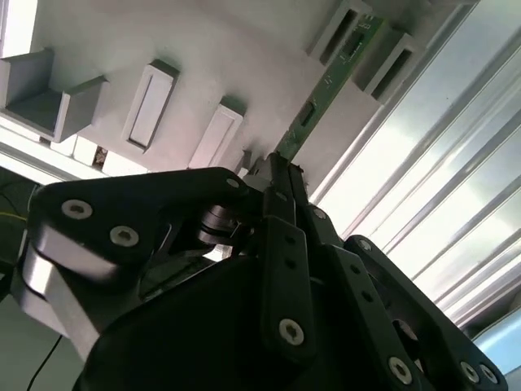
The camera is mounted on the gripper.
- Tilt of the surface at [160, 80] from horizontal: 11 deg
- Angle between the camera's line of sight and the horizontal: 59 deg
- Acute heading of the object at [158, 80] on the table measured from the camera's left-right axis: 61 deg
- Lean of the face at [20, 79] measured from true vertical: 3 deg
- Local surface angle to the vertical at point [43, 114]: 8 deg
